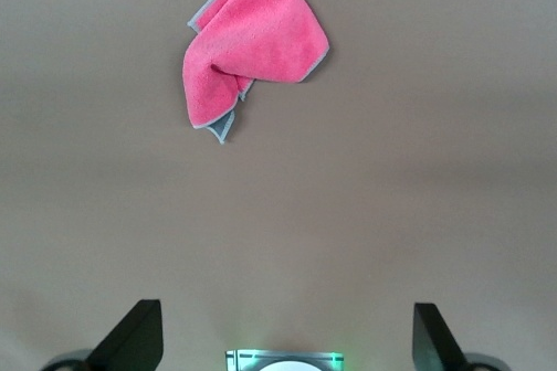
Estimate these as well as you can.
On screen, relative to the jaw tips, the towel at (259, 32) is higher.
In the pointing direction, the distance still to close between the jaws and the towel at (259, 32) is 0.340 m.
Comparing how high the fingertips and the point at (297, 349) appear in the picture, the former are higher.
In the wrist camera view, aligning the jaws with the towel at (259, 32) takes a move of 0.055 m to the left and 0.161 m up.
